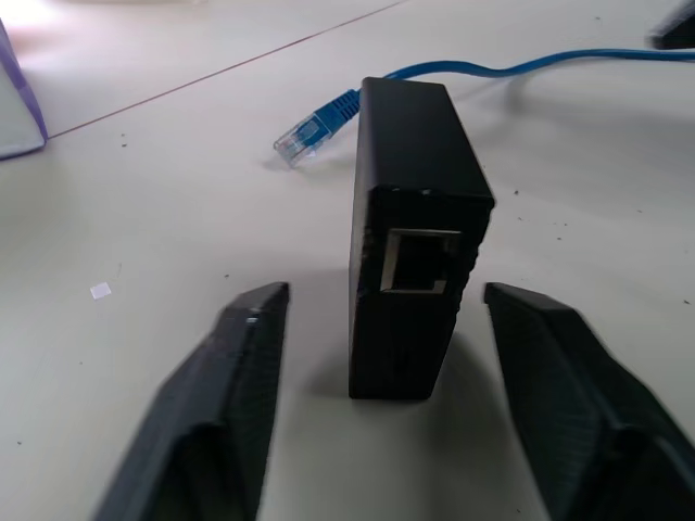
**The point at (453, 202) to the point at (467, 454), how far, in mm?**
51mm

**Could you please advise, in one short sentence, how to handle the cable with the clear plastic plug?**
Grip it gently by the body of the plug, and avoid pulling or sharply bending the cable.

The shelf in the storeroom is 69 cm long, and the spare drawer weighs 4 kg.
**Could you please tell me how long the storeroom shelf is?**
69 cm

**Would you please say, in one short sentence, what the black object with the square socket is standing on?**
It is standing on a pale, flat surface.

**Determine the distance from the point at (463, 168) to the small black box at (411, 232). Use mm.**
15mm

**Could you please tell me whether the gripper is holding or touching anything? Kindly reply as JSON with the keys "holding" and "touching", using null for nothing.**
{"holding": null, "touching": null}

